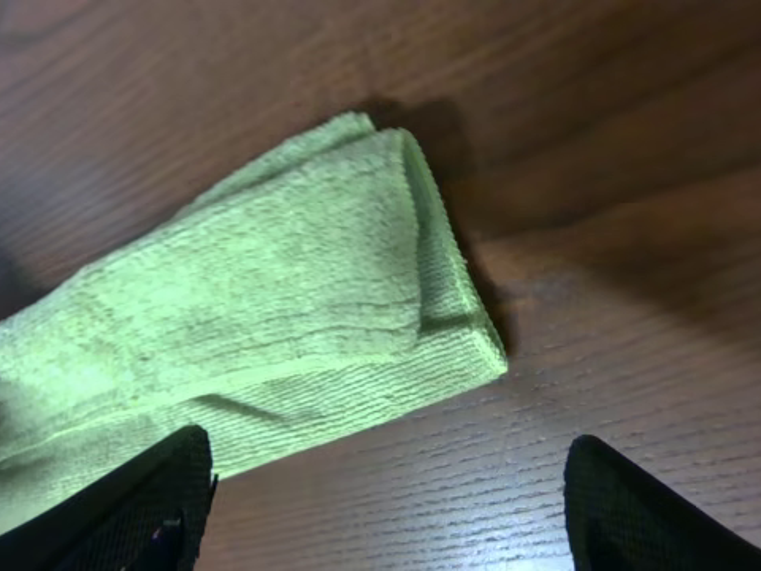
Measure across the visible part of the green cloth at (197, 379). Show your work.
True size: about 9.8 cm
Edges: (141, 238), (235, 473)
Size in pixels = sqrt((235 - 141)^2 + (473 - 238)^2) = 253 px
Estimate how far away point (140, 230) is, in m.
0.244
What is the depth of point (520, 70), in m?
0.168
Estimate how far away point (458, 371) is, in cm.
16.6
